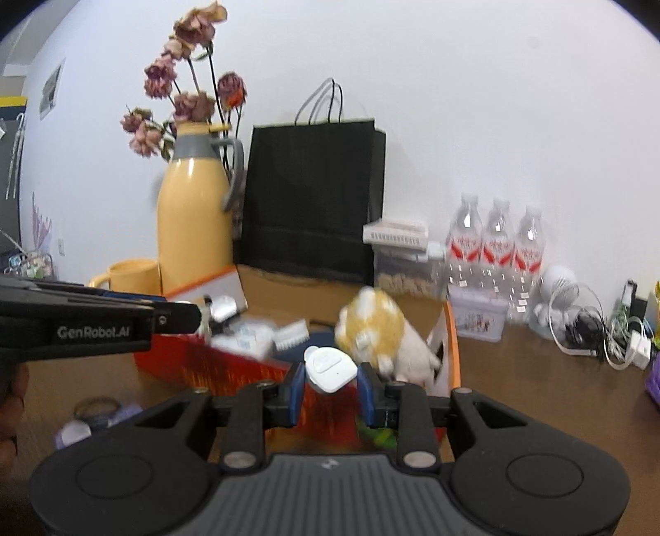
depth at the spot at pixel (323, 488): 4.8 cm
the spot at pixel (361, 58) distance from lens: 49.8 cm
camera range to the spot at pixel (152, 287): 45.1 cm
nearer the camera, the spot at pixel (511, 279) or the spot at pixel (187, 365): The spot at pixel (187, 365)
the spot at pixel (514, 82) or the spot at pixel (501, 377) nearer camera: The spot at pixel (501, 377)
